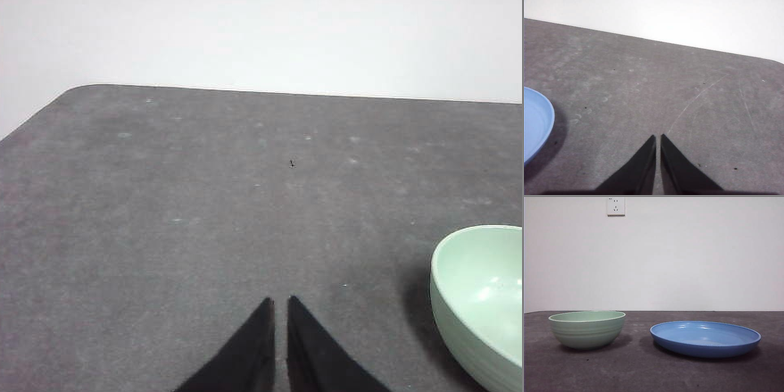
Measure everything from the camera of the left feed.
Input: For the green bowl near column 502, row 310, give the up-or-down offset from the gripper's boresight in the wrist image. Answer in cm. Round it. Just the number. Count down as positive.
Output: 9
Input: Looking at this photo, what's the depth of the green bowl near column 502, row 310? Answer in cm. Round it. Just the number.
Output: 29
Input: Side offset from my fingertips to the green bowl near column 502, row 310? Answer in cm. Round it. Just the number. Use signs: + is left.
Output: -15
